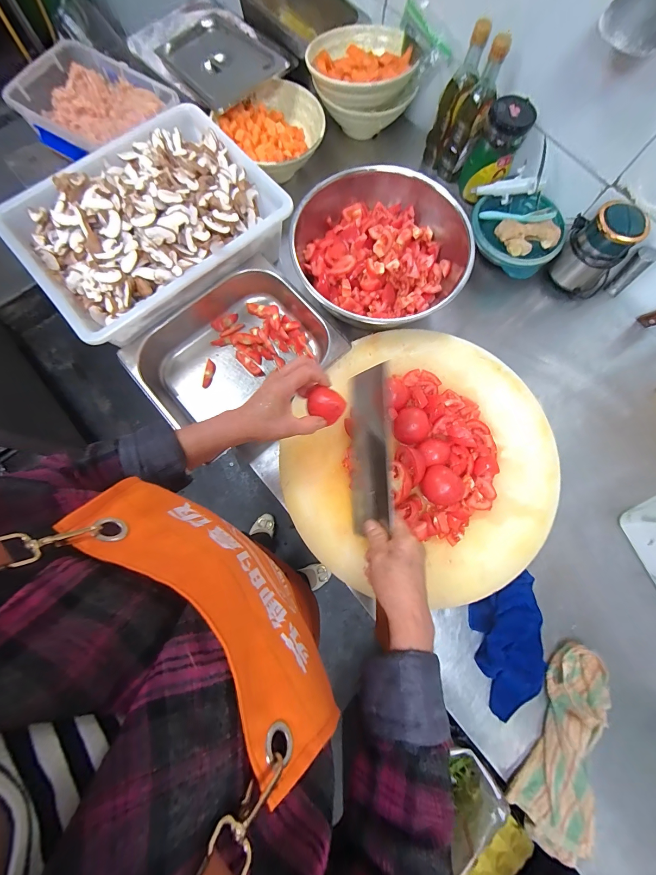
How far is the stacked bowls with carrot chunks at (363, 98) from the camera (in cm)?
71.5
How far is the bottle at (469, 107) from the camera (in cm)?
65.3
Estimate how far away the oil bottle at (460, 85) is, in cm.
66.8
